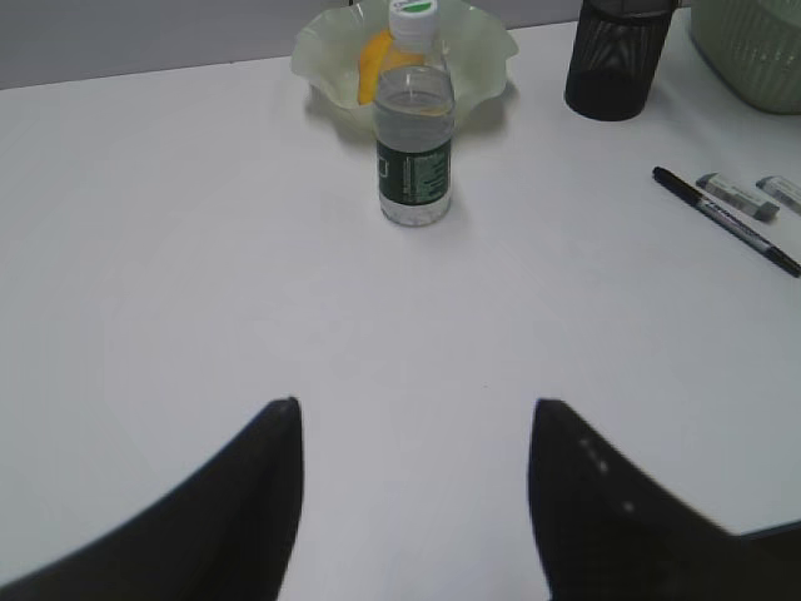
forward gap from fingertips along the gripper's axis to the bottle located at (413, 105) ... 33.7 centimeters
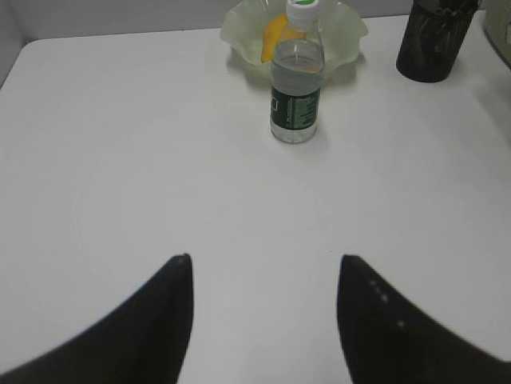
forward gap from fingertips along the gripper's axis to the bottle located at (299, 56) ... 33.1 centimeters
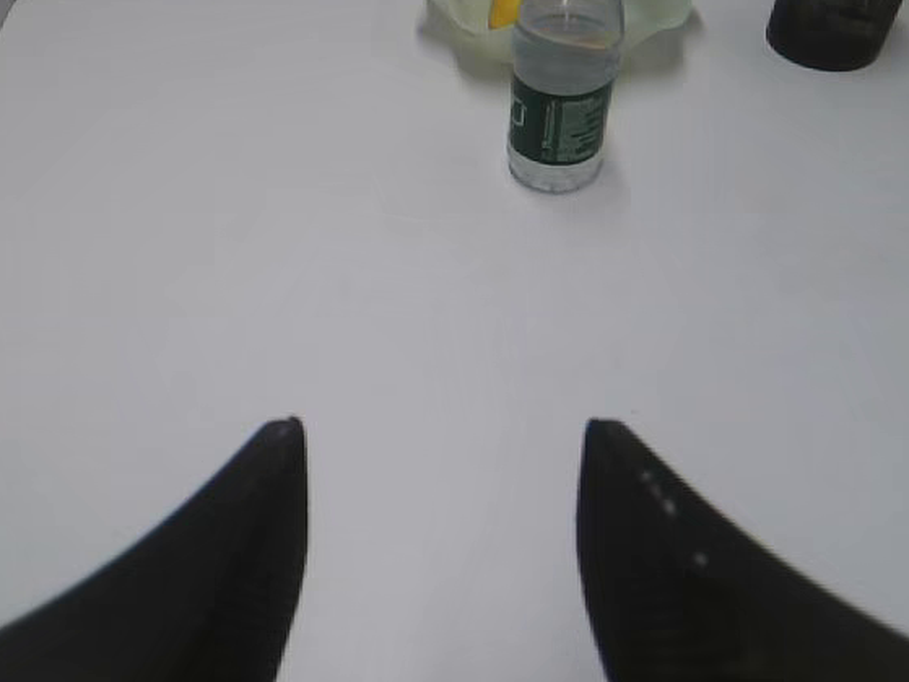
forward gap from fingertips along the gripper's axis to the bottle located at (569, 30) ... 33.1 centimeters
